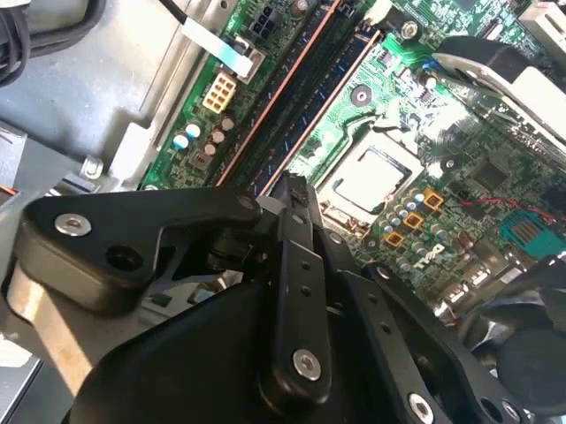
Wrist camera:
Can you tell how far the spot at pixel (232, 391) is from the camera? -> 2.3 inches.
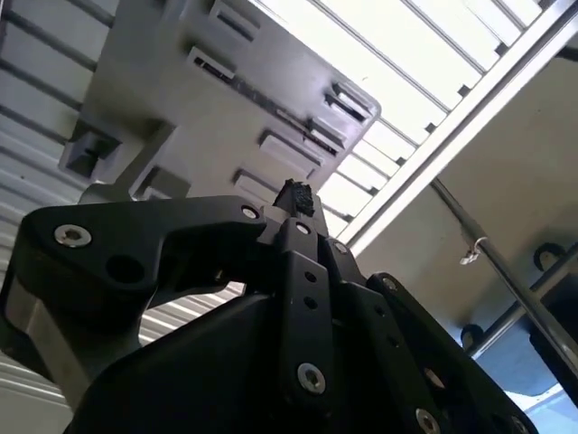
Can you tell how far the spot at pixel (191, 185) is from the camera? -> 13.6 inches.
